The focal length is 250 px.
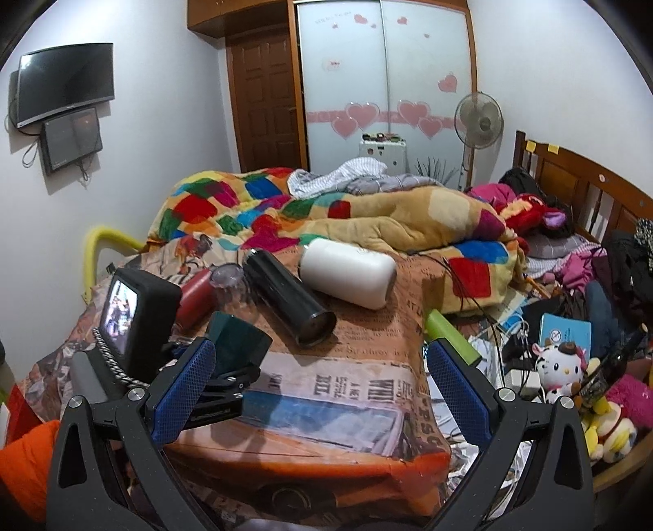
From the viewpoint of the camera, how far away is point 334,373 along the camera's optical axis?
0.302 meters

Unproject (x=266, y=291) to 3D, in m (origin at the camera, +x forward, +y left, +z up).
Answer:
(0.365, 0.076, -0.031)

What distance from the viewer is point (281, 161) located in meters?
2.721

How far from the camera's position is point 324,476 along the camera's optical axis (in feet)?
0.667

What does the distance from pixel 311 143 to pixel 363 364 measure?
83.56 inches

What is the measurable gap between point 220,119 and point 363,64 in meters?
1.698

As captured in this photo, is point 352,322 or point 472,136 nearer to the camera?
point 352,322

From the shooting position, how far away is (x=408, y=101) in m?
1.665

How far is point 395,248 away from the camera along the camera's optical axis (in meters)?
0.677

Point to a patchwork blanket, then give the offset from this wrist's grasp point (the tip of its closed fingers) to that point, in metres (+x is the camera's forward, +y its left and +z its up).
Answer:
[327, 213], offset (0.720, -0.028, 0.232)

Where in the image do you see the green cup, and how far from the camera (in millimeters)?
(239, 341), 233 millimeters

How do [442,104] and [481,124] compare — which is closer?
[481,124]

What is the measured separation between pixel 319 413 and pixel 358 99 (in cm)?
219.2

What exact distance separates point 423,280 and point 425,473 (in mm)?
348

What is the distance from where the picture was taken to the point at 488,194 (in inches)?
41.86

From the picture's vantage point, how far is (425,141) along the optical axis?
1832mm

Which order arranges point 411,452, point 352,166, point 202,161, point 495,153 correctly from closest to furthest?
1. point 411,452
2. point 352,166
3. point 495,153
4. point 202,161

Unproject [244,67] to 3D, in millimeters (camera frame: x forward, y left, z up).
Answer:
(2076, 833, 2287)

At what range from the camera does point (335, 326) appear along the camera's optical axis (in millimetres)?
363
